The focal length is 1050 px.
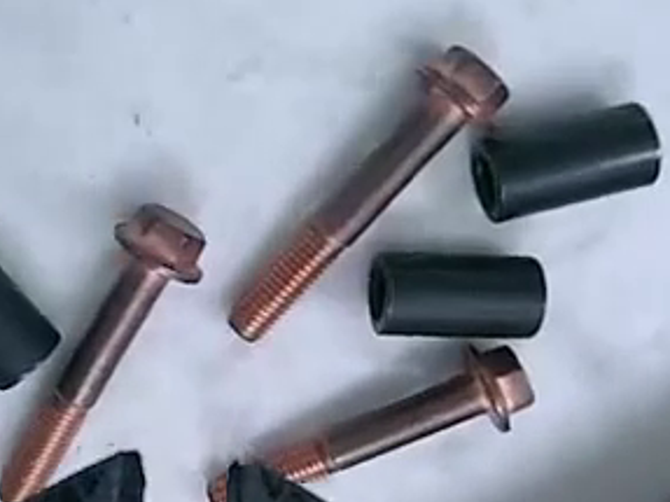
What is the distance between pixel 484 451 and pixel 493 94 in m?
0.084

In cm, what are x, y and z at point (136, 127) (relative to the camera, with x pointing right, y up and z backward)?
(-4.2, 2.6, -22.0)

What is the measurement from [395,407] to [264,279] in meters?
0.040

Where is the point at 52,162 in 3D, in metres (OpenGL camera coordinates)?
(-0.059, 0.019, -0.219)

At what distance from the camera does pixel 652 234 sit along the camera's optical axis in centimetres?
24.3

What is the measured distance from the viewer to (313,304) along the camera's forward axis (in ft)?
0.758

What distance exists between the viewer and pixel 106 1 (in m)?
0.214

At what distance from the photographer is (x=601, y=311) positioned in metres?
0.245

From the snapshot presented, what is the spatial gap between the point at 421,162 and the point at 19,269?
8.8 cm

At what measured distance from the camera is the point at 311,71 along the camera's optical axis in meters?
0.223

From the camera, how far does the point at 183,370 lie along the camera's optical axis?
9.04 inches

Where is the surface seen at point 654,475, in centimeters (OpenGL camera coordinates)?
(7.3, -5.2, -25.2)

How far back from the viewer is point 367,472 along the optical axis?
0.239 meters

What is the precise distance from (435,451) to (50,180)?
0.346 ft

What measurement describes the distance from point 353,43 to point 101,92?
53 mm

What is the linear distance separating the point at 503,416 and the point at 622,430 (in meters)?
0.043

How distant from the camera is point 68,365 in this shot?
222 mm

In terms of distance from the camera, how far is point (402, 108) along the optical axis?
0.227m
